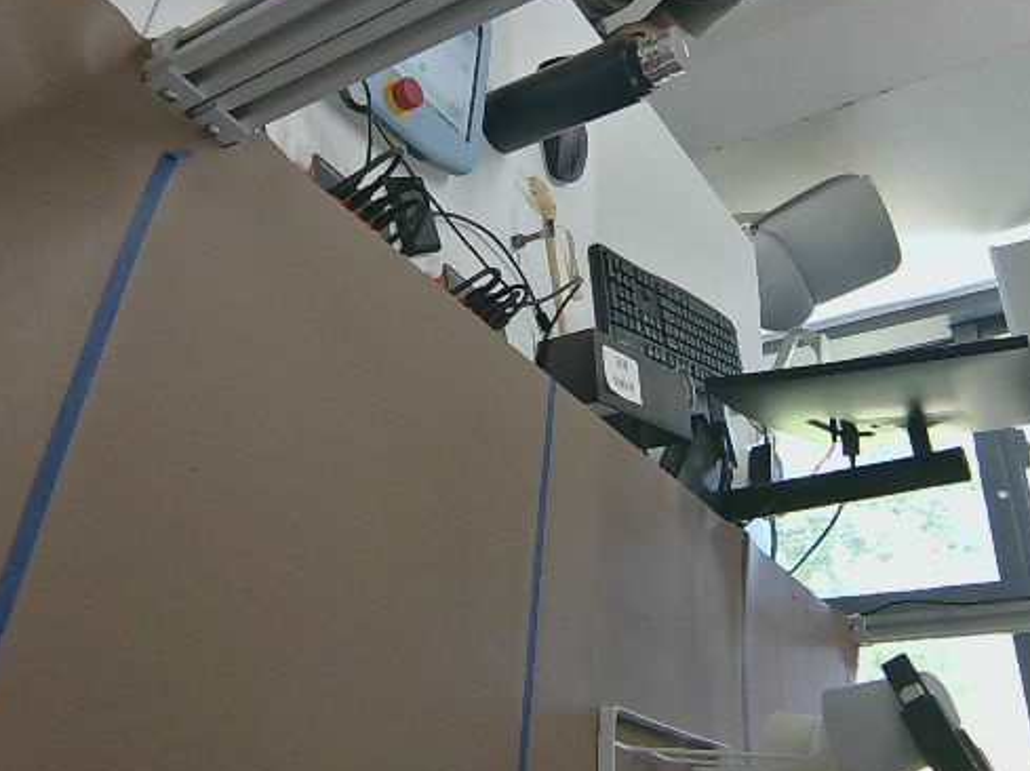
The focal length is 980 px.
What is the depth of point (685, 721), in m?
0.885
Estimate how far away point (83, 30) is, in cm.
51.3
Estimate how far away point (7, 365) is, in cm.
43.4
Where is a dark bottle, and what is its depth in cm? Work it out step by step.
Position in the image: (599, 81)
Edges: (572, 57), (596, 116)
Size in the image = √((596 - 572)² + (116 - 57)²) = 64 px
Physical size ≈ 6.5 cm
Depth = focal length × physical size / size in the image = 980 × 6.5 / 64 = 99.5 cm
